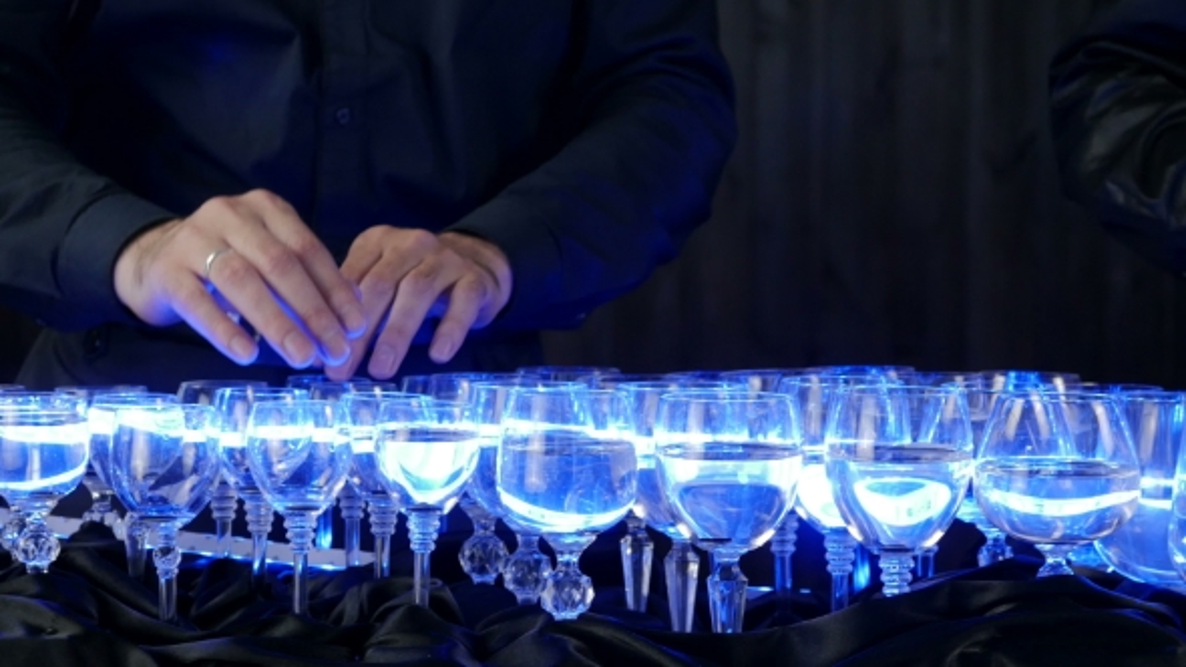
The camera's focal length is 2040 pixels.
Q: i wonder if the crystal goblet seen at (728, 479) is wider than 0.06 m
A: yes
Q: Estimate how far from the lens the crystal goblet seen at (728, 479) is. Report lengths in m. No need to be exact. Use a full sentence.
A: The distance from the camera to the crystal goblet seen at (728, 479) is 1.2 m.
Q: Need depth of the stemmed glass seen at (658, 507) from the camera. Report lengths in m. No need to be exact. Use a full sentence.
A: Relative to the camera, the stemmed glass seen at (658, 507) sits at a depth of 1.3 m.
